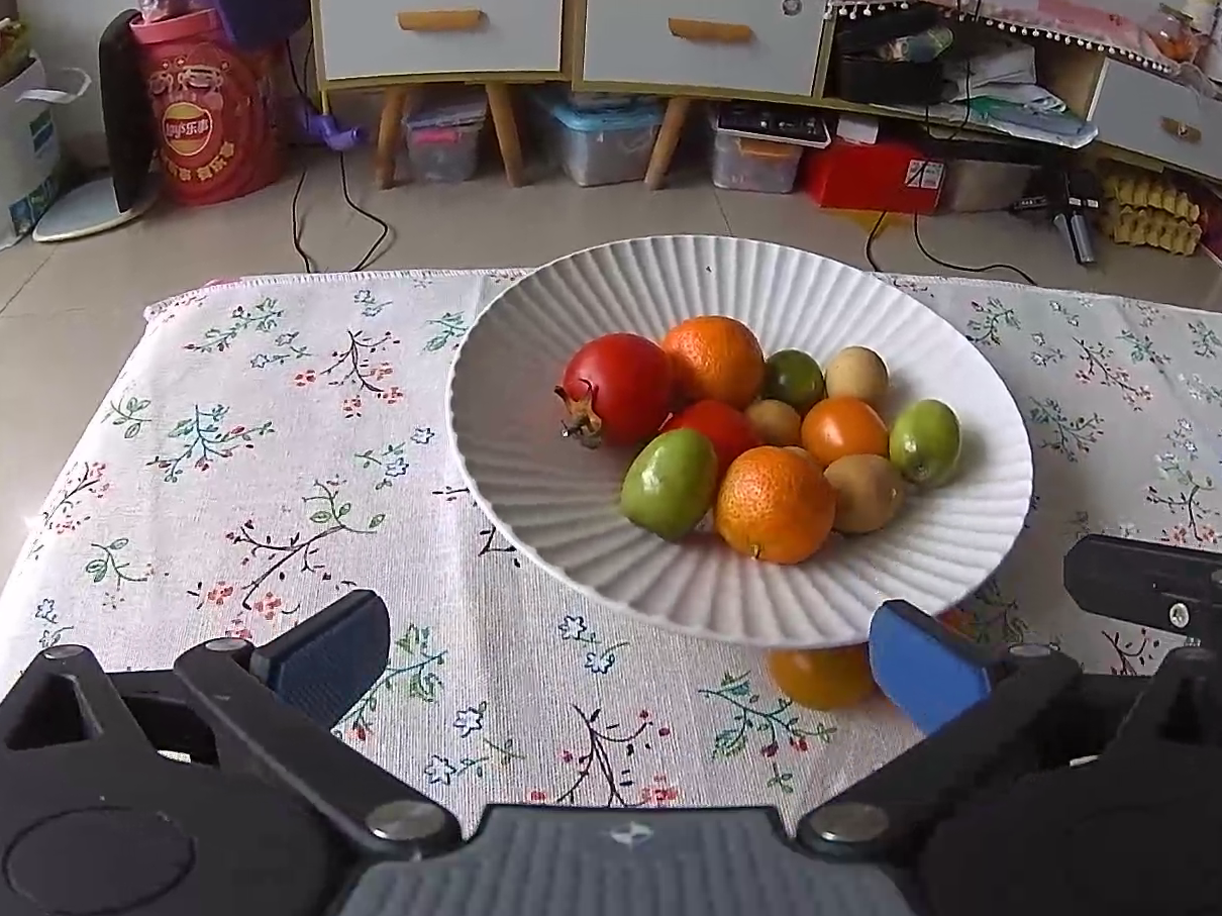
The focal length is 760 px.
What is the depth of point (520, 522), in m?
0.206
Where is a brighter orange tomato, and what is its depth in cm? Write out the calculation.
Pixel: (840, 427)
Edges: (801, 437), (883, 423)
Apparent size = √((883 - 801)² + (437 - 423)²) = 83 px
True size ≈ 2.9 cm
Distance from the camera = focal length · true size / apparent size = 760 · 2.9 / 83 = 26.6 cm
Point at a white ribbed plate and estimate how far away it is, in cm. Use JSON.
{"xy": [548, 492], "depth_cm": 22.6}
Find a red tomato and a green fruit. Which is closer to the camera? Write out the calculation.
Red tomato: at (615, 391), depth ≈ 24.5 cm
Green fruit: at (672, 483), depth ≈ 21.6 cm
Compare the depths: 21.6 < 24.5
Answer: green fruit
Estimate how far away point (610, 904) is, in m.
0.048
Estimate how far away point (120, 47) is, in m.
0.848
